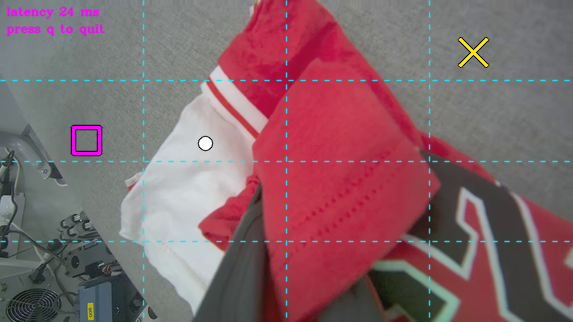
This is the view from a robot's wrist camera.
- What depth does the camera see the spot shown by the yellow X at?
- It's about 10.7 centimeters away.
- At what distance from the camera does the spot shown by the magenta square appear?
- Close to 18.7 centimeters.
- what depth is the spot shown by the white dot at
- Around 10.7 centimeters.
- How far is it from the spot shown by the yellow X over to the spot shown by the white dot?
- My estimate is 14.2 centimeters.
